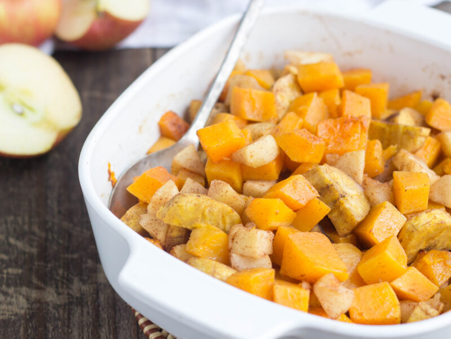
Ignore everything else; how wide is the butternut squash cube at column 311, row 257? 2.5 cm
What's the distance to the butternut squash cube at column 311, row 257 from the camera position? 29.2 cm
